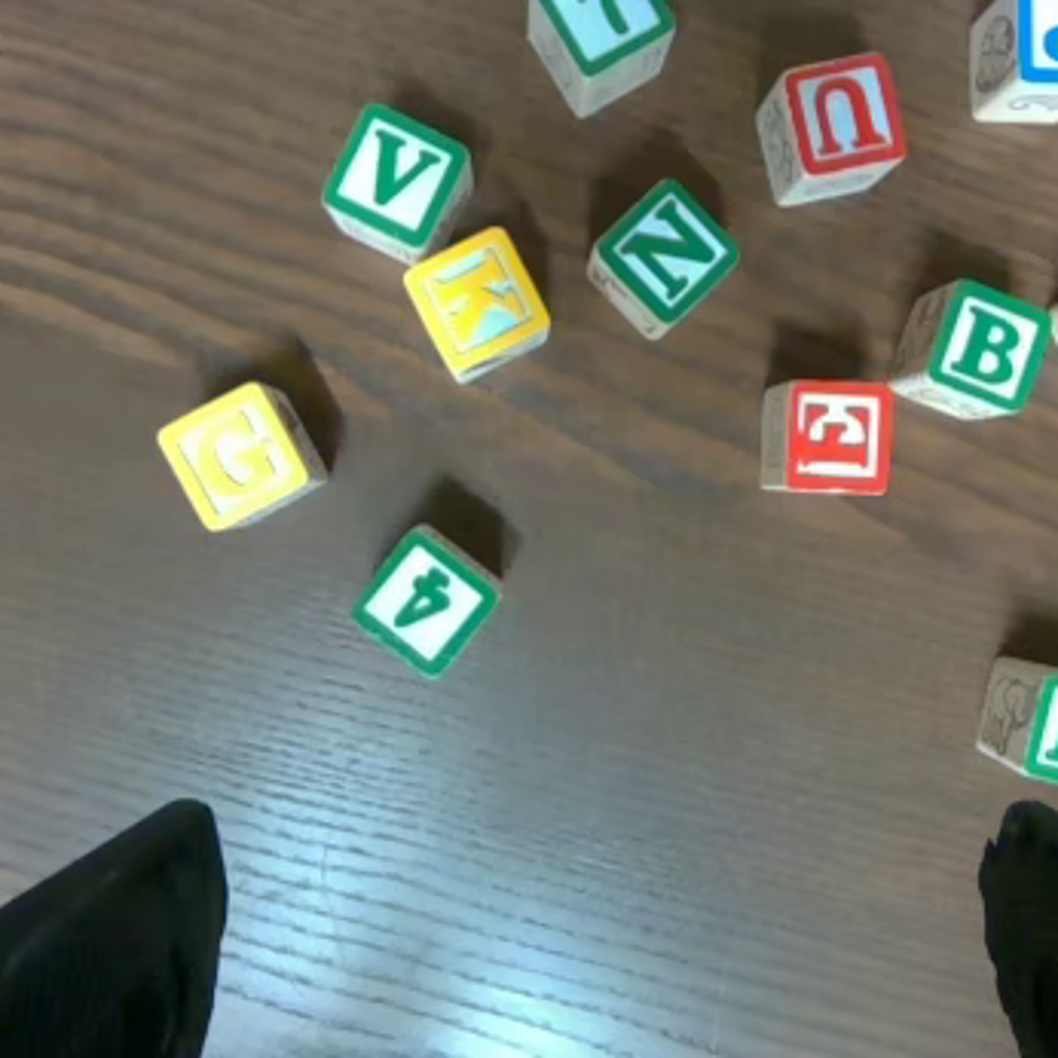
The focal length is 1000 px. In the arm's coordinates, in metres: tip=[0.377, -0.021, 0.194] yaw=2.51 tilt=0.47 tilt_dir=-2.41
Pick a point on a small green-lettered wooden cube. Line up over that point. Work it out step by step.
Small green-lettered wooden cube: pixel (429, 600)
Going straight down, the gripper lands at: (522, 622)
Gap right in the image ≈ -0.025 m
Gap up in the image ≈ 0.009 m
Image right, in the arm's axes = (cos(yaw), sin(yaw)) = (cos(2.51), sin(2.51)) = (-0.807, 0.590)
Image up, in the arm's axes = (-sin(yaw), cos(yaw)) = (-0.590, -0.807)
Move = gap right * image right + gap up * image up = -0.025 * (-0.807, 0.590) + 0.009 * (-0.590, -0.807) = (0.015, -0.022) m
New position = tip + move = (0.377, -0.021) + (0.015, -0.022) = (0.392, -0.043) m
Length of the move = sqrt(0.015^2 + (-0.022)^2) = 0.027 m
Lined up to begin with (within 0.02 m)? 0.027 >= 0.02, so no
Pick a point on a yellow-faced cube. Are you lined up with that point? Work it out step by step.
Yellow-faced cube: pixel (472, 288)
Going straight down, the gripper lands at: (522, 622)
Gap right in the image ≈ -0.015 m
Gap up in the image ≈ 0.092 m
Image right, in the arm's axes = (cos(yaw), sin(yaw)) = (cos(2.51), sin(2.51)) = (-0.807, 0.590)
Image up, in the arm's axes = (-sin(yaw), cos(yaw)) = (-0.590, -0.807)
Move = gap right * image right + gap up * image up = -0.015 * (-0.807, 0.590) + 0.092 * (-0.590, -0.807) = (-0.042, -0.083) m
New position = tip + move = (0.377, -0.021) + (-0.042, -0.083) = (0.335, -0.104) m
Length of the move = sqrt((-0.042)^2 + (-0.083)^2) = 0.093 m
Lined up (within 0.02 m)? 0.093 >= 0.02, so no
